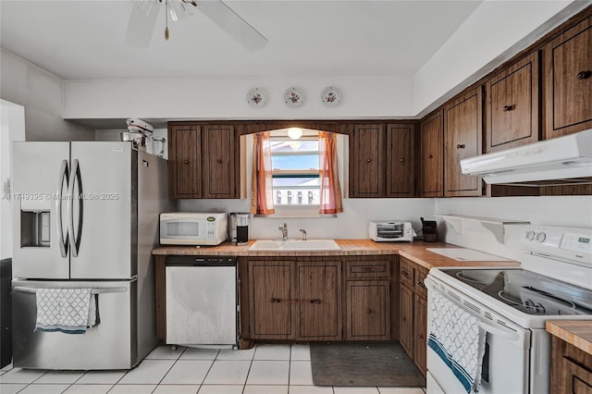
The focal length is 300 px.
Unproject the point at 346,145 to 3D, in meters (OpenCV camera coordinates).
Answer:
(0.56, -0.57, 3.37)

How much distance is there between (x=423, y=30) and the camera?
2143 mm

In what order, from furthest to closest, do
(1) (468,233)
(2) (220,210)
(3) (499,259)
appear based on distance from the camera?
(2) (220,210)
(1) (468,233)
(3) (499,259)

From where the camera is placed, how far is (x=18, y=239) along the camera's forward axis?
2.43 metres

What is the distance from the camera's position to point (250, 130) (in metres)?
3.10

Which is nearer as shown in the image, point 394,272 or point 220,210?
point 394,272

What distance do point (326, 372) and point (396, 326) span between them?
78 cm

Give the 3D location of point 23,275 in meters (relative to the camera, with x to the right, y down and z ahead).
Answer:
(-2.20, 0.63, 2.44)

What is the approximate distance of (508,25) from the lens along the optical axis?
5.46 ft

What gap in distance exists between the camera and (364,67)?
276 cm

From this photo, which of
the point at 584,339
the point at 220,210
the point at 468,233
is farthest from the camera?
the point at 220,210

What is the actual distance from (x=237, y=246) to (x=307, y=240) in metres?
0.79

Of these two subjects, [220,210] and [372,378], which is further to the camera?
[220,210]

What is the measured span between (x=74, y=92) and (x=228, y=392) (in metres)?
3.11

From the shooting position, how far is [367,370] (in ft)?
7.93

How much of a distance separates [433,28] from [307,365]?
274cm

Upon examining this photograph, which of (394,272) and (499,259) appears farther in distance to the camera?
(394,272)

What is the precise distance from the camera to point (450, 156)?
8.05 ft

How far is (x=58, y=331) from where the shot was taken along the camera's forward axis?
94.4 inches

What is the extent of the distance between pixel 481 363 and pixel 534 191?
1.20 m

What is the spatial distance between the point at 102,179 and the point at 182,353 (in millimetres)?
1664

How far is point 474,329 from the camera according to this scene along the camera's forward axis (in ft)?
4.59

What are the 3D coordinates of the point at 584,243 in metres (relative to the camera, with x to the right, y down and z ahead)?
(1.40, 0.23, 1.47)
